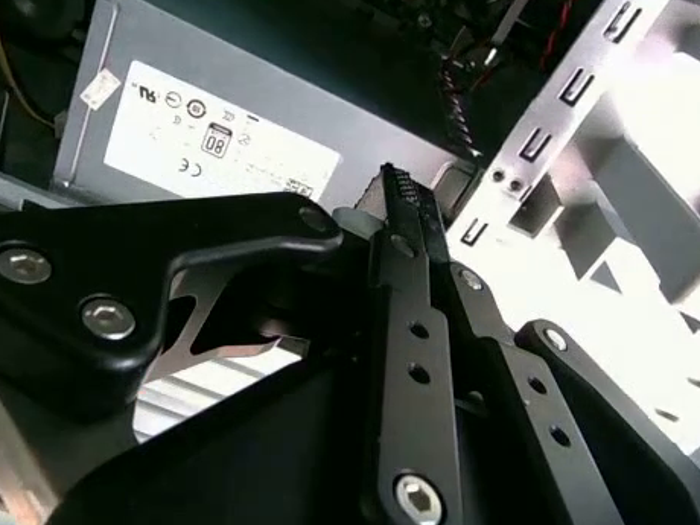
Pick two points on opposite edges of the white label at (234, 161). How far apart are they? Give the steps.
True size ≈ 7.7 cm
Edge pixels: (117, 110), (318, 198)
Size in the image = √((318 − 117)² + (198 − 110)²) = 219 px
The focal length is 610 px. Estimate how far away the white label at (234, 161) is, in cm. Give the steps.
Depth = focal length × true size ÷ size in the image = 610 × 7.7 ÷ 219 = 21.4 cm
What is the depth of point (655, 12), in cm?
17.2
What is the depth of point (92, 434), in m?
0.072
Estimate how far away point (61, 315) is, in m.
0.072
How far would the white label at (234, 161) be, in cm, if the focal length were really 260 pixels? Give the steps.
Depth = focal length × true size ÷ size in the image = 260 × 7.7 ÷ 219 = 9.1 cm
